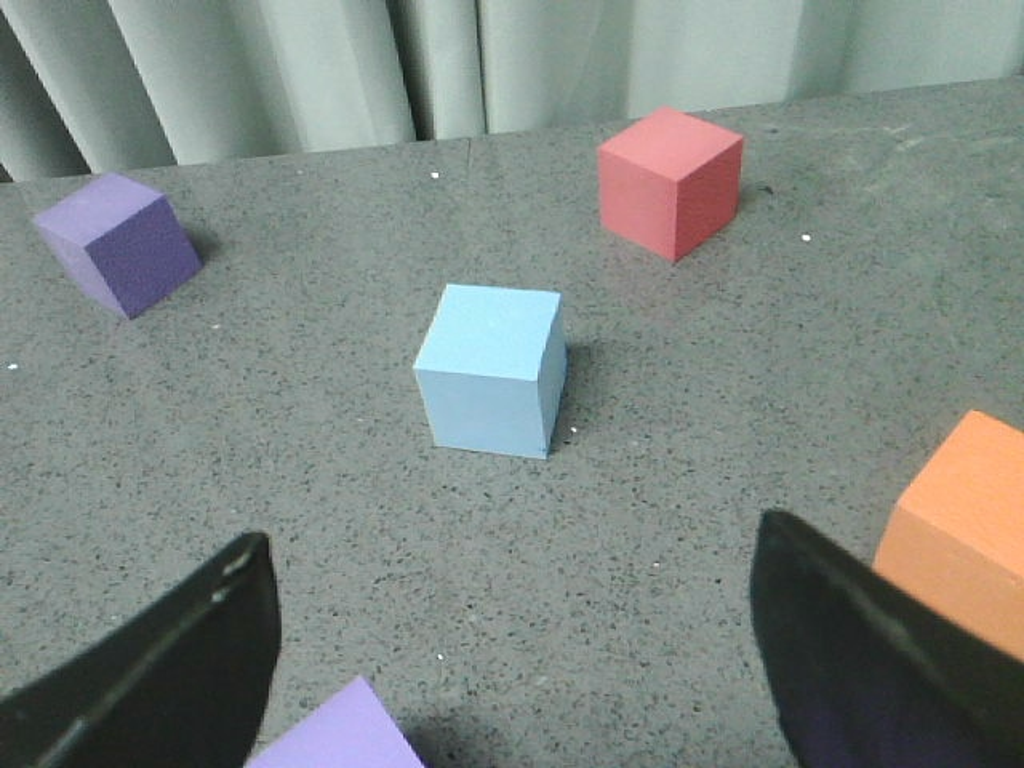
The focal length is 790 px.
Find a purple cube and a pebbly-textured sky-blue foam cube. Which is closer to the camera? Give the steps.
Purple cube: pixel (116, 236), depth ≈ 47.7 cm
Pebbly-textured sky-blue foam cube: pixel (488, 368), depth ≈ 36.1 cm
Depths: 36.1 < 47.7
Answer: pebbly-textured sky-blue foam cube
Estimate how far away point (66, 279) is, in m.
0.55
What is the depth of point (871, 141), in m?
0.55
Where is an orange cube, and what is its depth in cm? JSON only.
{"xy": [951, 551], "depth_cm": 28.1}
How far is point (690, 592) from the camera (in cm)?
33.9
